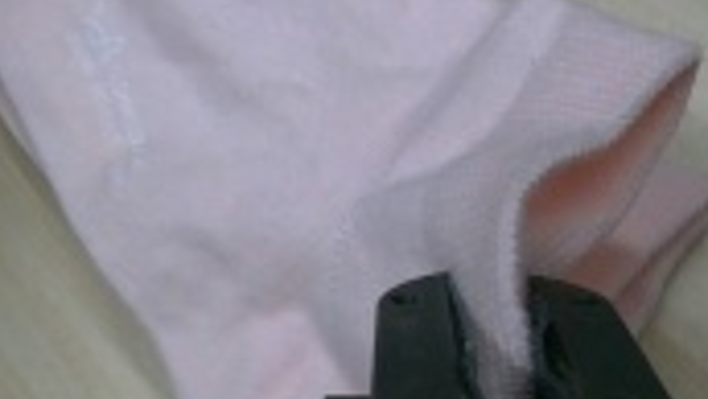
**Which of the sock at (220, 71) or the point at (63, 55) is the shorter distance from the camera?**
The sock at (220, 71), by the look of it.

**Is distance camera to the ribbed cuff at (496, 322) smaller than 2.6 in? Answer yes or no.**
no

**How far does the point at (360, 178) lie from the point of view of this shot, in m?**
0.124 m or so.

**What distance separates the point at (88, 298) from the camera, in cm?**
Maybe 18.7 cm.

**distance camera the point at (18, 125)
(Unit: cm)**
Its depth is about 18.6 cm.

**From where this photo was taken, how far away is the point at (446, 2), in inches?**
That's 5.5 in.

